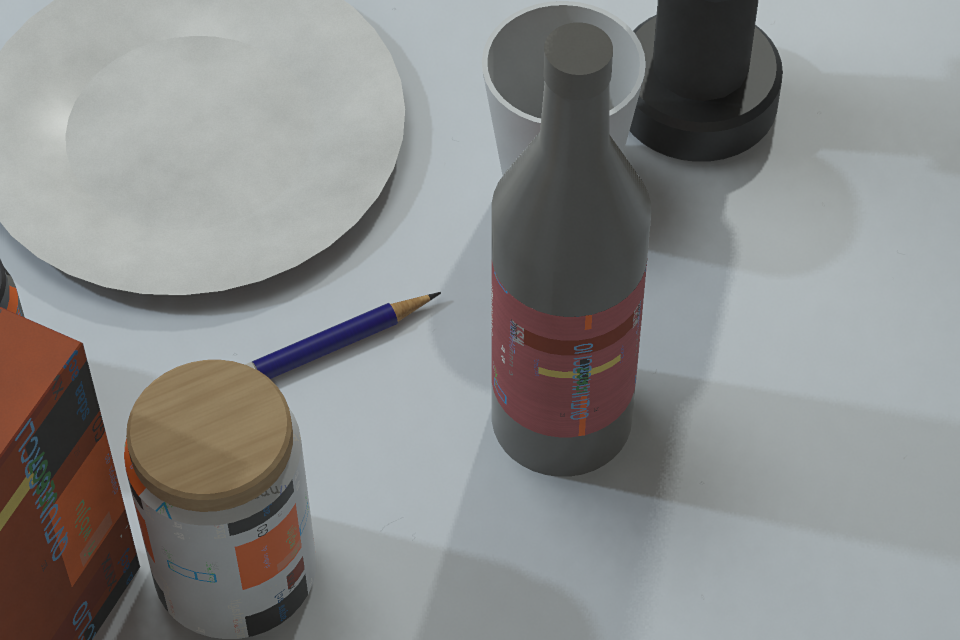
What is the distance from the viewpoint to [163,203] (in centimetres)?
135.6

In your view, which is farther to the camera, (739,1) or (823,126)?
(823,126)

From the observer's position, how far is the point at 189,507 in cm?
109.6

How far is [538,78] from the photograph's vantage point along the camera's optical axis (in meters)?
1.336

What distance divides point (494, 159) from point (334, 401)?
0.616 ft

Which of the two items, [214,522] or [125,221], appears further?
[125,221]

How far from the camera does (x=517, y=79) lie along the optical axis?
1.327 m

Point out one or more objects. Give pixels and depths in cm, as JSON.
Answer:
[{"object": "jar", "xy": [221, 498], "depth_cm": 109.0}, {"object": "marker", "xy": [337, 336], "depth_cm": 129.4}]

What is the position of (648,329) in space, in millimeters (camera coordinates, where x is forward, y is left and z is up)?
(1311, -93, -5)

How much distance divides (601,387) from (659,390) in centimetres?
10.2

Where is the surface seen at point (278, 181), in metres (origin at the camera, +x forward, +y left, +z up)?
(1.365, 0.116, 0.080)

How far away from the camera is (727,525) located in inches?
48.85

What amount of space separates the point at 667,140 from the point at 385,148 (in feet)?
0.532

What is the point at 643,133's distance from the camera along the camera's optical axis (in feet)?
4.501

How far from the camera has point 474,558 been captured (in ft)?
4.037

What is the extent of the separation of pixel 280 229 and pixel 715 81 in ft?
0.853

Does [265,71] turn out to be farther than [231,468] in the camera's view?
Yes

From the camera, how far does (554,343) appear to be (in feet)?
3.786
